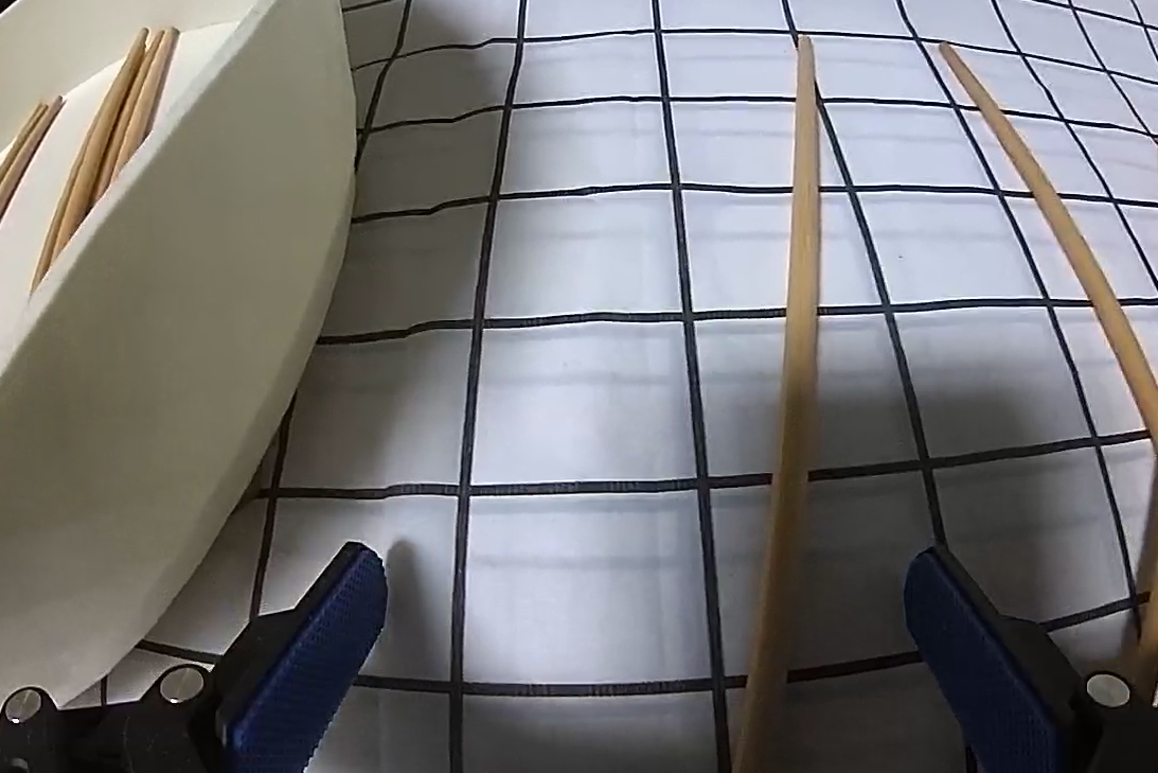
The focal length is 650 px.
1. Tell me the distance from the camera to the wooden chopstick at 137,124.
15.7 centimetres
